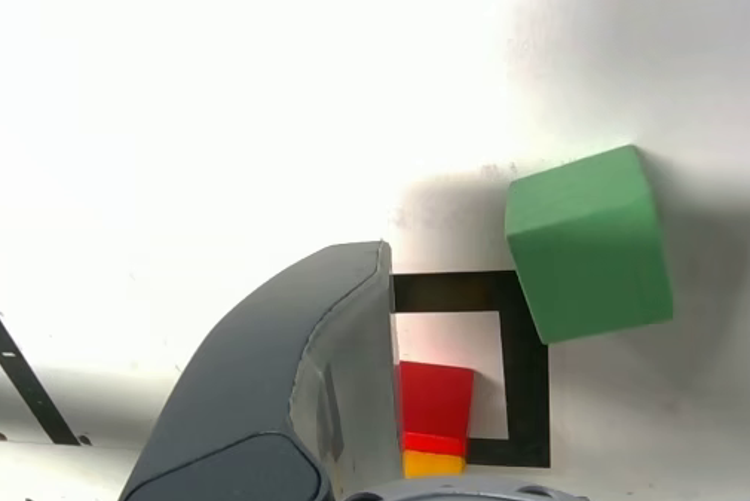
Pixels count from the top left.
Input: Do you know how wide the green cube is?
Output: 3.9 centimetres
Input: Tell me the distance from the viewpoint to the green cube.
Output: 15.8 centimetres
